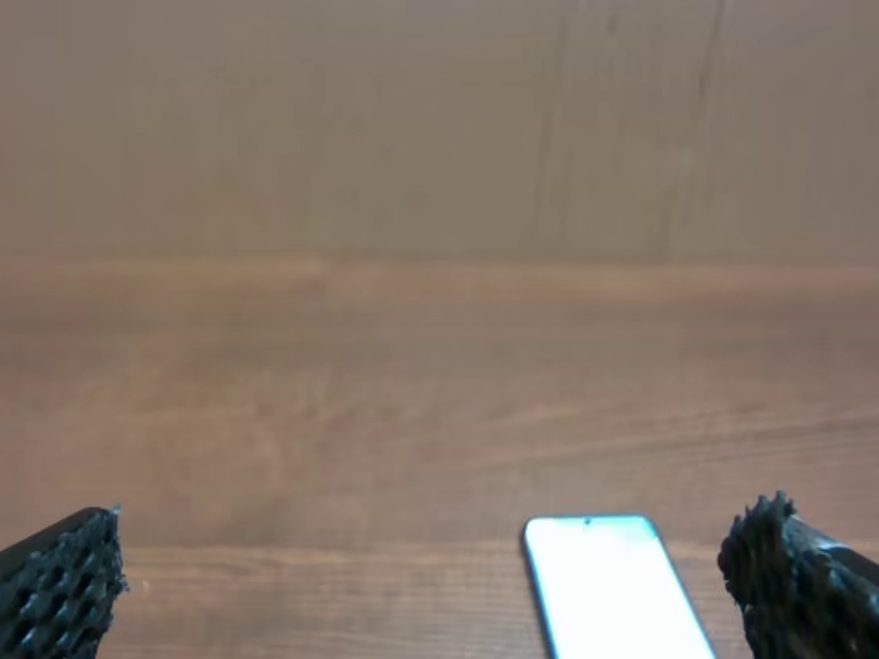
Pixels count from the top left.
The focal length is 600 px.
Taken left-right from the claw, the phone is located 0.106 m to the right.
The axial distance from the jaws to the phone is 0.138 m.
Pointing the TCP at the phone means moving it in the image down.
